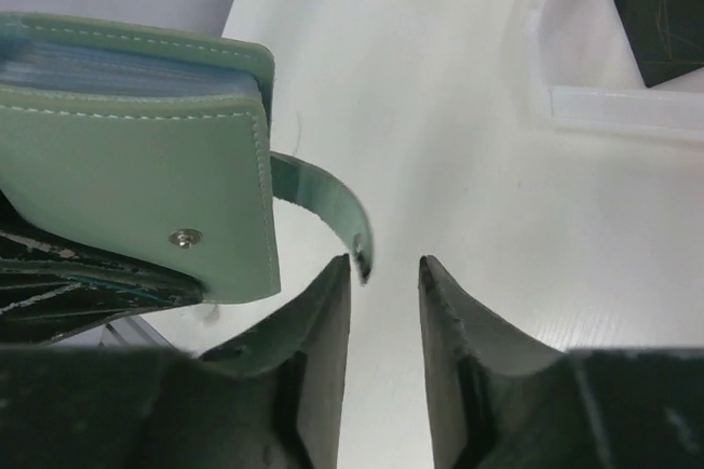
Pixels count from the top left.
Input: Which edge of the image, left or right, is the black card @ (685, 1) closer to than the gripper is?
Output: right
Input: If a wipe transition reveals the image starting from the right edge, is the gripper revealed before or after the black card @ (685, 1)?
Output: after
